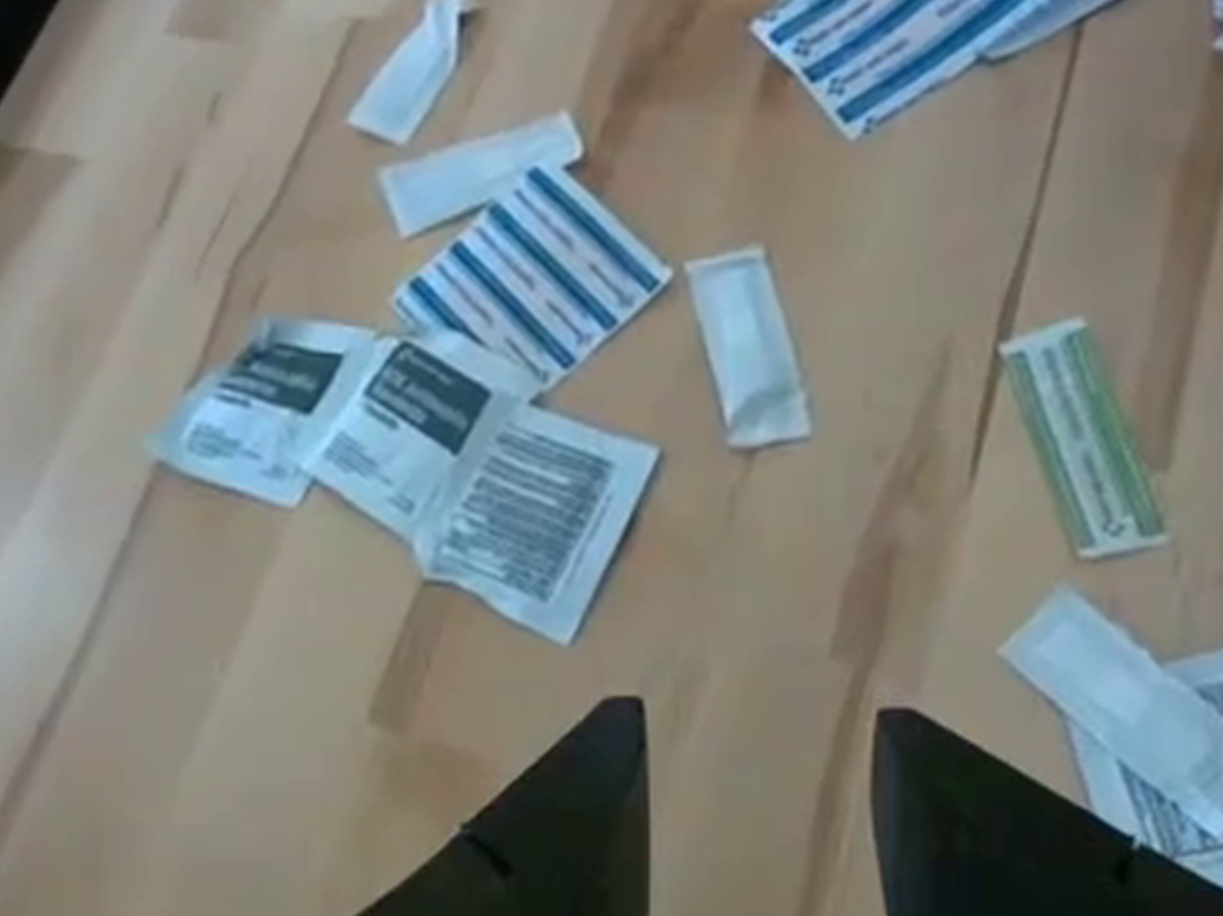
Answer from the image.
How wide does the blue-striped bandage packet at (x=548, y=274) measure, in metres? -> 0.052
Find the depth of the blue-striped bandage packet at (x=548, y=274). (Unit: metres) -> 0.307
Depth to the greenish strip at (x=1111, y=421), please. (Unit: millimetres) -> 260
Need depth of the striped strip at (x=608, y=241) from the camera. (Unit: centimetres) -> 30.6
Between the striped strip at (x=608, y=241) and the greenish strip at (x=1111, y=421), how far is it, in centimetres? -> 14.4
